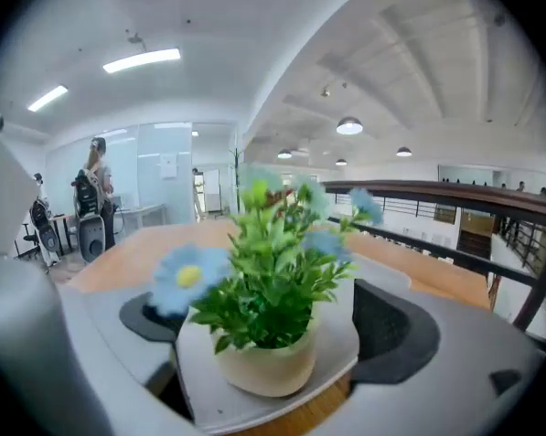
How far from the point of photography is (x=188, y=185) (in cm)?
255.7

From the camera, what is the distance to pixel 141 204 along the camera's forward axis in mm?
2210

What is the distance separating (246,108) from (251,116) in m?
0.640

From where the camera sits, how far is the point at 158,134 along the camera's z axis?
6.798 ft

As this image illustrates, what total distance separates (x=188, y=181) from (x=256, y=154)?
3.895m

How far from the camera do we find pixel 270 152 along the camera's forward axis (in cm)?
588.4

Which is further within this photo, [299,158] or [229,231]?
[299,158]

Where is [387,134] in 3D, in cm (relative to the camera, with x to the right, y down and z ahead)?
(472.0, -336.6, 421.7)

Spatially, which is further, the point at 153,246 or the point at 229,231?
the point at 229,231

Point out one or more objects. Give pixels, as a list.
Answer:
- flowerpot [263,366]
- tray [218,399]

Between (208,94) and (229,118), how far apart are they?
2.469 feet

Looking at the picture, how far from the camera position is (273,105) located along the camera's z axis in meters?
1.691

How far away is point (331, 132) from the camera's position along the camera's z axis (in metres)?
4.952

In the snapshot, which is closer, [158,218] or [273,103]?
[273,103]

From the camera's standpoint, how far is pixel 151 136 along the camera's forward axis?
2.012m

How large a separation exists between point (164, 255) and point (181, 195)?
272.1 centimetres

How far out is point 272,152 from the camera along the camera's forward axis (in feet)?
19.401

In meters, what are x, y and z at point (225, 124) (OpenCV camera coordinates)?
(-1.022, -2.022, 2.556)
